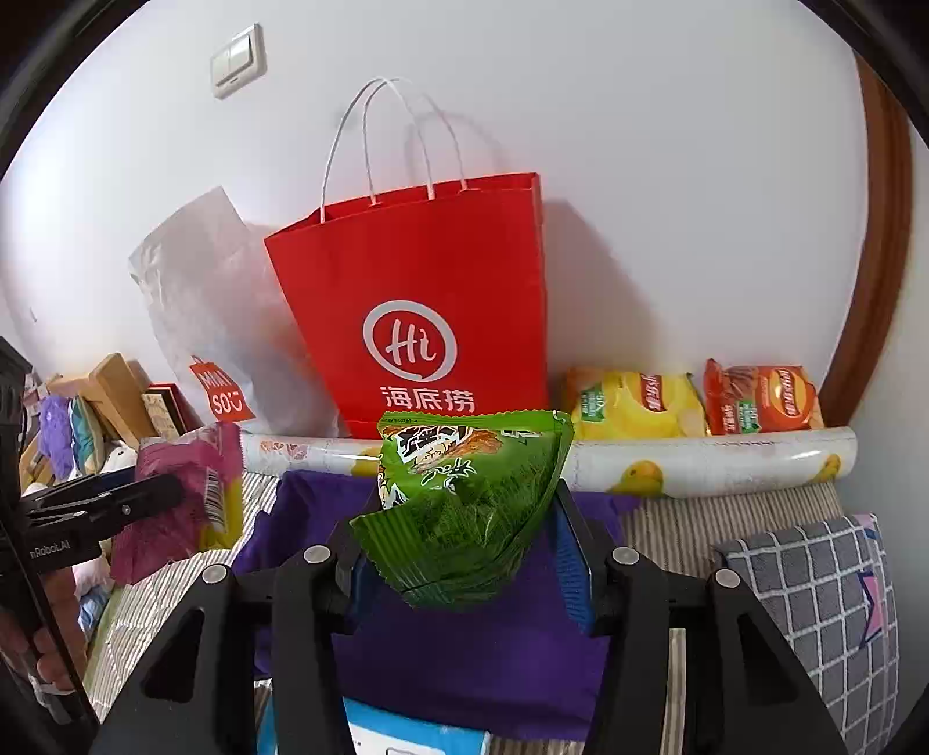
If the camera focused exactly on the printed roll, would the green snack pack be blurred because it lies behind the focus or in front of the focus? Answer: In front of the focus
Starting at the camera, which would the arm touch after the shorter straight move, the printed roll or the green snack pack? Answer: The green snack pack
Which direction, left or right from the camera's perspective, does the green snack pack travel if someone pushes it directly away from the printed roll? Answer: Left
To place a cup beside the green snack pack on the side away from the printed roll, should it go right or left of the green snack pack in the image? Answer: Left
